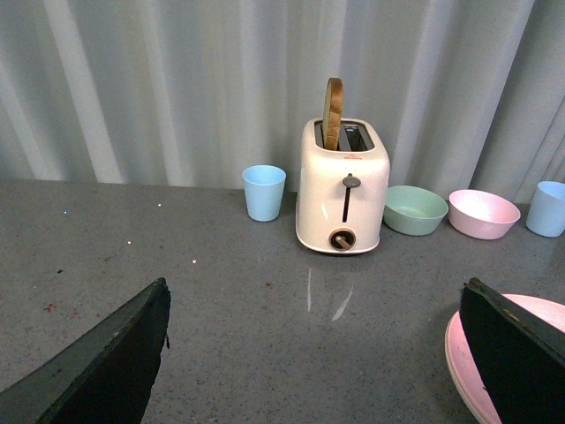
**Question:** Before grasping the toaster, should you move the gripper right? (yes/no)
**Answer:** Yes.

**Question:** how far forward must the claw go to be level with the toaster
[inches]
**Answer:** It's 14.0 in.

